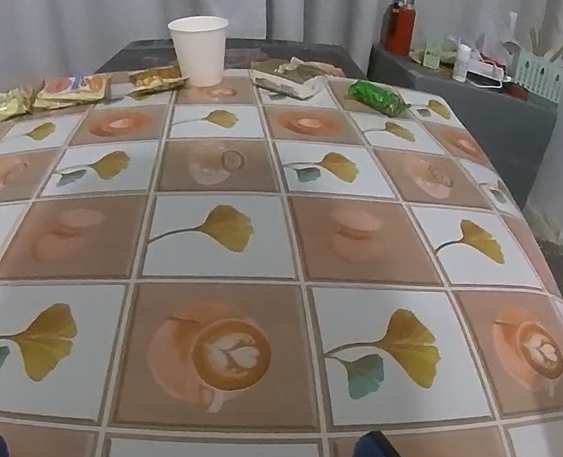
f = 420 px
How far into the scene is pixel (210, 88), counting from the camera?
About 60.3cm from the camera.
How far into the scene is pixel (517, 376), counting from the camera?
About 25.3cm from the camera.
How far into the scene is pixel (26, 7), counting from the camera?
About 96.6cm from the camera.
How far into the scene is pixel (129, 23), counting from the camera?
About 111.1cm from the camera.
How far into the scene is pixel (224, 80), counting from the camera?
About 64.9cm from the camera.
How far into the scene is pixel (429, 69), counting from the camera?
About 123.7cm from the camera.
